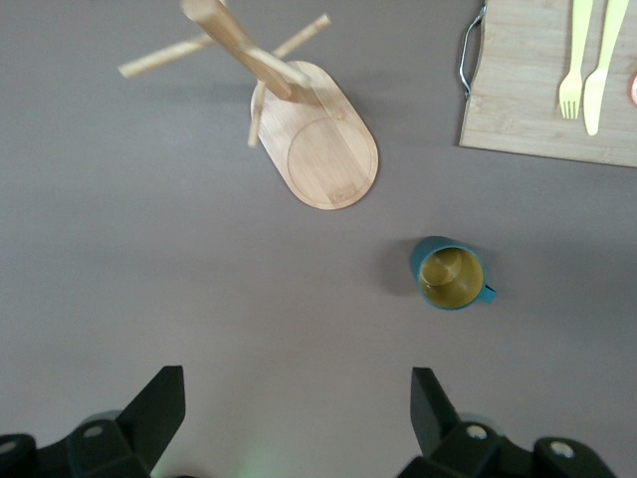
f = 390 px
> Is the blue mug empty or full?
Empty
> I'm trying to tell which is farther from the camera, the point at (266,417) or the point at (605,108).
point at (266,417)
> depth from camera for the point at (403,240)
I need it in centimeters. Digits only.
56.4
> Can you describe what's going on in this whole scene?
Looking down on a plain grey surface, there's a wooden stand with pegs, a blue mug with a yellowish inside, and a wooden board holding a pale yellow-green fork and knife. Two black gripper fingers reach in from the bottom edge, and nothing is being held between them.
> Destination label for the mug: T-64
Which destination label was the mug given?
T-64
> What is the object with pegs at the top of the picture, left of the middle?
A wooden mug tree
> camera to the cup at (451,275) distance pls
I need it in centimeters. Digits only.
55.6
